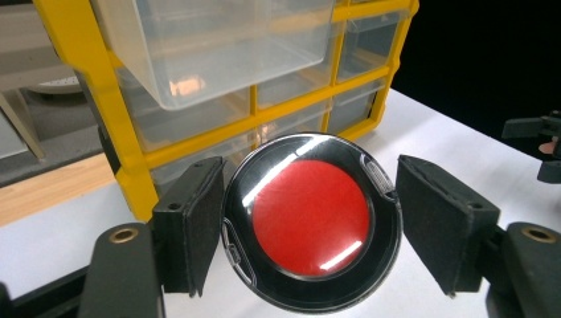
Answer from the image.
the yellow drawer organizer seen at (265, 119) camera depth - 320 mm
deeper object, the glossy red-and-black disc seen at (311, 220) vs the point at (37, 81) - The point at (37, 81)
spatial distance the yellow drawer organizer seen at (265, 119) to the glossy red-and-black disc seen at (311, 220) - 245 mm
